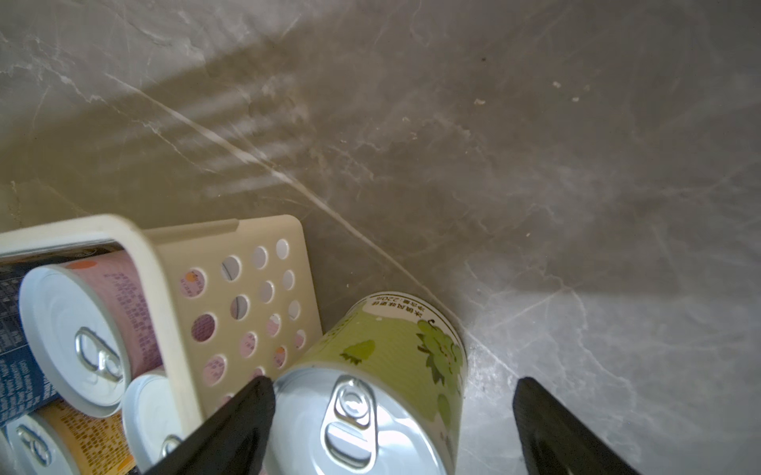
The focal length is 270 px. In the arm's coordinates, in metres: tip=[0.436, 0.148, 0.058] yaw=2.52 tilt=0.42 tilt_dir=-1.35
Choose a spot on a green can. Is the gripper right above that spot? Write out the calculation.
Green can: pixel (395, 337)
Spot straight below the gripper: (390, 391)
Error right in the image ≈ -0.002 m
Error up in the image ≈ 0.012 m
Image right, in the arm's axes = (cos(yaw), sin(yaw)) = (cos(2.52), sin(2.52)) = (-0.813, 0.582)
Image up, in the arm's axes = (-sin(yaw), cos(yaw)) = (-0.582, -0.813)
Move = error right · image right + error up · image up = -0.002 · (-0.813, 0.582) + 0.012 · (-0.582, -0.813) = (-0.005, -0.011) m
New position = tip + move = (0.436, 0.148) + (-0.005, -0.011) = (0.431, 0.137) m
Distance to move = √((-0.005)² + (-0.011)²) = 0.012 m
Lined up (within 0.02 m)? 0.012 < 0.02, so yes
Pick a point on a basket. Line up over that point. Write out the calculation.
Basket: pixel (231, 287)
Spot straight below the gripper: (390, 391)
Error right in the image ≈ -0.055 m
Error up in the image ≈ 0.034 m
Image right, in the arm's axes = (cos(yaw), sin(yaw)) = (cos(2.52), sin(2.52)) = (-0.813, 0.582)
Image up, in the arm's axes = (-sin(yaw), cos(yaw)) = (-0.582, -0.813)
Move = error right · image right + error up · image up = -0.055 · (-0.813, 0.582) + 0.034 · (-0.582, -0.813) = (0.025, -0.060) m
New position = tip + move = (0.436, 0.148) + (0.025, -0.060) = (0.461, 0.088) m
Distance to move = √(0.025² + (-0.060)²) = 0.065 m
Lined up already (within 0.02 m)? 0.065 ≥ 0.02, so no
